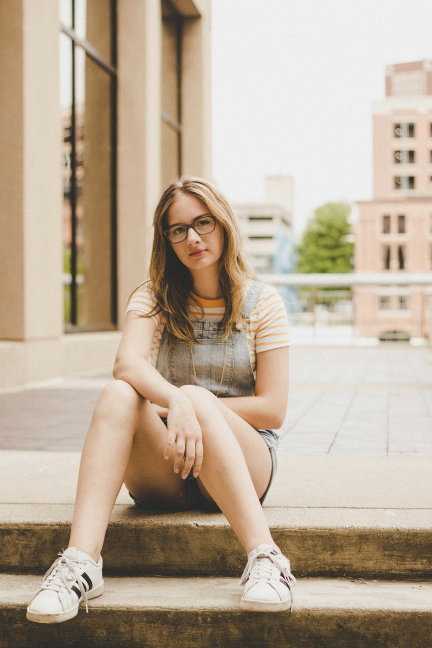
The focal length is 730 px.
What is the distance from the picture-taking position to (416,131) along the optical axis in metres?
69.1

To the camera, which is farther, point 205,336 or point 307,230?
point 307,230

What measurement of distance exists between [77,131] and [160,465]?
26.6 feet

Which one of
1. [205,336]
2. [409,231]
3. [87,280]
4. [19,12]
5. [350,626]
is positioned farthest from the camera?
[409,231]

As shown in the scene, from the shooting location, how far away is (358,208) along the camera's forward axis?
65887 millimetres

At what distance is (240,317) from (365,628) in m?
1.16

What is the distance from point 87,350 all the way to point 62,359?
1116 mm

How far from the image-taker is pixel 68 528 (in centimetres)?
265

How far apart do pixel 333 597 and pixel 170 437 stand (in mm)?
754

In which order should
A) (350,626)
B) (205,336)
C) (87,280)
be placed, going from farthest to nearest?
1. (87,280)
2. (205,336)
3. (350,626)

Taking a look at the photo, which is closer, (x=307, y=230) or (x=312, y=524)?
(x=312, y=524)

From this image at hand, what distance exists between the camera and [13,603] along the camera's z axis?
237cm

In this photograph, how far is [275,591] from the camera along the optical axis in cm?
219

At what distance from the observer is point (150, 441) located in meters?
2.54

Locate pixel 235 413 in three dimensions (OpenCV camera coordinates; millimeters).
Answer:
(69, 324, 2625)

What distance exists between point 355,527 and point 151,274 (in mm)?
1224

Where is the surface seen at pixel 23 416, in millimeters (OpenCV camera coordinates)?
(-1448, 693, 5445)

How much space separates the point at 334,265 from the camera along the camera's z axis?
68.2 metres

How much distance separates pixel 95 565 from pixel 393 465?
179cm

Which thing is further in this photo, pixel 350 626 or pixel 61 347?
pixel 61 347

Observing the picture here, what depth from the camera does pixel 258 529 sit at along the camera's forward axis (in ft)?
7.66

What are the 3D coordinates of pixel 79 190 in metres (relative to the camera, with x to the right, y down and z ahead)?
(-1.87, -1.83, 9.95)

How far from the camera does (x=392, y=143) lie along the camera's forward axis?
69.4 metres
